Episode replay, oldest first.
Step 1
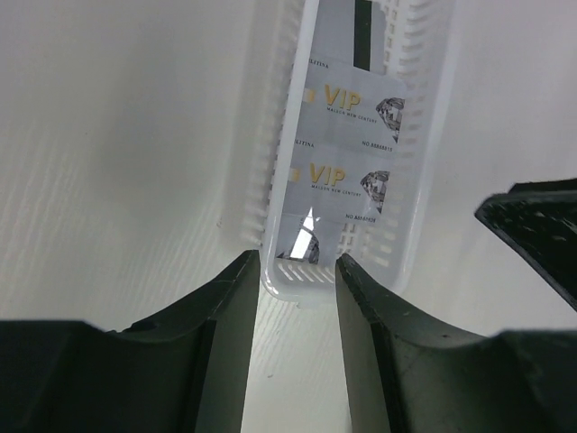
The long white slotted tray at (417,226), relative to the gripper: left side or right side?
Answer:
Right.
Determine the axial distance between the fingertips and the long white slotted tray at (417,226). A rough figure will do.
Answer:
4 inches.
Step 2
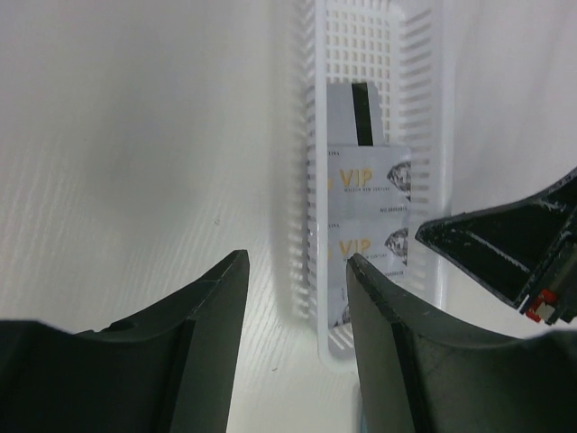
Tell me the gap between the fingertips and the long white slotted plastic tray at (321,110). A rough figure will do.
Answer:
4 inches.
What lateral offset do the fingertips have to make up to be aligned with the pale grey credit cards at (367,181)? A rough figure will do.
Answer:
Right by 2 inches.
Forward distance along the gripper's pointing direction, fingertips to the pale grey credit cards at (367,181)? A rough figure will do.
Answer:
4 inches.
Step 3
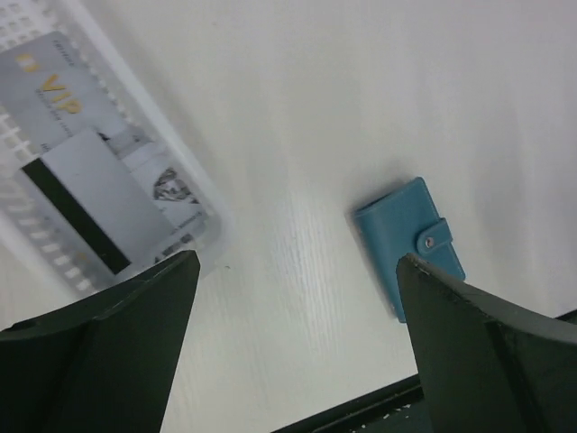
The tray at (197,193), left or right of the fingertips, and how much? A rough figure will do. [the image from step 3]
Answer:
Left by 3 inches.
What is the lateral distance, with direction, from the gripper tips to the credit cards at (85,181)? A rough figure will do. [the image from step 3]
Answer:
Left by 5 inches.
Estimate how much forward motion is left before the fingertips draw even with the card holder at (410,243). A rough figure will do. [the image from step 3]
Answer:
4 inches.
